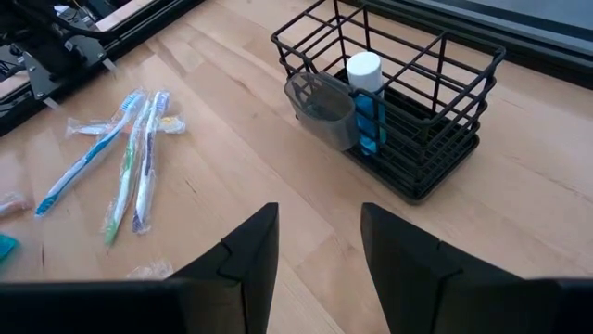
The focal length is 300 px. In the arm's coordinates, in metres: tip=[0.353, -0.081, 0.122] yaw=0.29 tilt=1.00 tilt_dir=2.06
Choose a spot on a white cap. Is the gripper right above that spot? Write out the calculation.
White cap: at (364, 70)
Going straight down, the gripper lands at: (362, 293)
Gap right in the image ≈ 0.026 m
Gap up in the image ≈ 0.115 m
Image right, in the arm's axes = (cos(yaw), sin(yaw)) = (cos(0.29), sin(0.29)) = (0.958, 0.286)
Image up, in the arm's axes = (-sin(yaw), cos(yaw)) = (-0.286, 0.958)
Move = gap right × image right + gap up × image up = 0.026 × (0.958, 0.286) + 0.115 × (-0.286, 0.958) = (-0.008, 0.118) m
New position = tip + move = (0.353, -0.081) + (-0.008, 0.118) = (0.345, 0.037) m
Distance to move = √((-0.008)² + 0.118²) = 0.118 m
Lined up (within 0.02 m)? 0.118 ≥ 0.02, so no
